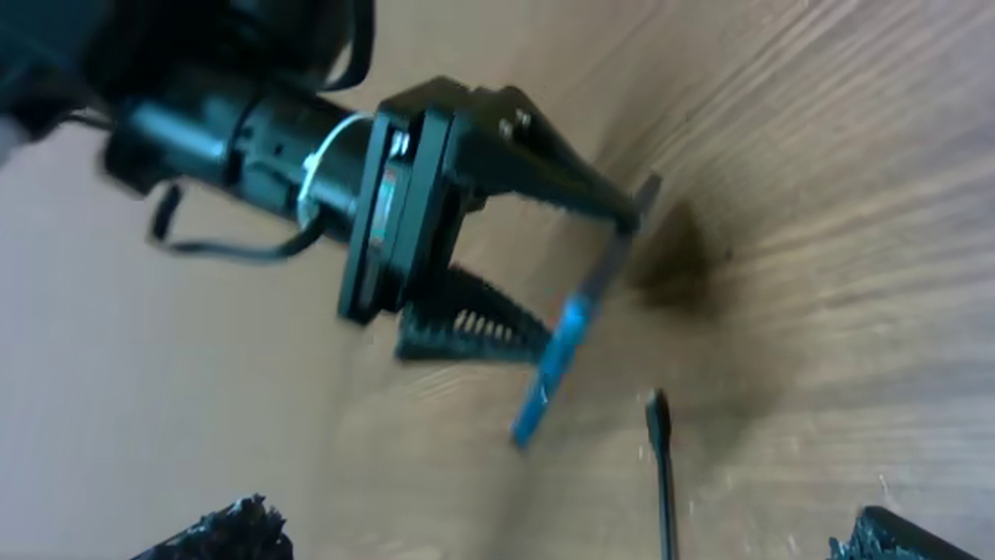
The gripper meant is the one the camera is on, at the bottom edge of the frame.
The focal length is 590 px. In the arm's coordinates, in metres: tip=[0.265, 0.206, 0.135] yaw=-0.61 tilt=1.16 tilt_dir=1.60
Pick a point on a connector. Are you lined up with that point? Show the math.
Connector: at (656, 417)
Where the gripper would land if lowered vertically: (968, 551)
Offset right in the picture ≈ -0.130 m
Offset up in the picture ≈ 0.066 m
Picture right, in the arm's axes = (cos(yaw), sin(yaw)) = (cos(-0.61), sin(-0.61)) = (0.820, -0.573)
Picture up, in the arm's axes = (-sin(yaw), cos(yaw)) = (0.573, 0.820)
Move = offset right · picture right + offset up · picture up = -0.130 · (0.820, -0.573) + 0.066 · (0.573, 0.820) = (-0.069, 0.129) m
Target = tip + move = (0.265, 0.206) + (-0.069, 0.129) = (0.196, 0.335) m
Length of the move = √((-0.069)² + 0.129²) = 0.146 m
Lined up (within 0.02 m)? 0.146 ≥ 0.02, so no
